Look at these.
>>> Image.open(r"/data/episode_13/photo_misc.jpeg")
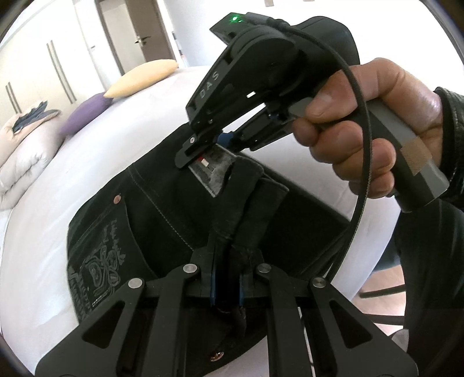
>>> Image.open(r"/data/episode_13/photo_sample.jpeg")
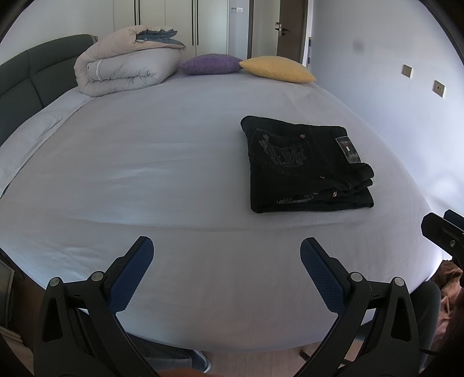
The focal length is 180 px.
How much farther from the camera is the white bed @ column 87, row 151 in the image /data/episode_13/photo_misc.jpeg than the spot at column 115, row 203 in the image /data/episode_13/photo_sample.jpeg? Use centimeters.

17.4 centimetres

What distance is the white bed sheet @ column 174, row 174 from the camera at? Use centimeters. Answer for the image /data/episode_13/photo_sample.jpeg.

28.6 centimetres

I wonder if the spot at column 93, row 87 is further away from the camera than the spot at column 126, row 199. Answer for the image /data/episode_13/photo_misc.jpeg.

yes

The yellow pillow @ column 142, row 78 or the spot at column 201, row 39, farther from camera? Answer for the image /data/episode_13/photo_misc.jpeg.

the spot at column 201, row 39

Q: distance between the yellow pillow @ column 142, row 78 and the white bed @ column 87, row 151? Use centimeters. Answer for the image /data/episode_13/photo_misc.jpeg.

44.8 centimetres

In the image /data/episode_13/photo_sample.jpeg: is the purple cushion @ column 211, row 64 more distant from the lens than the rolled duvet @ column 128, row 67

yes

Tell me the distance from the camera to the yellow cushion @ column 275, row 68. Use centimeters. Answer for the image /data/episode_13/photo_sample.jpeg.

73.2 centimetres

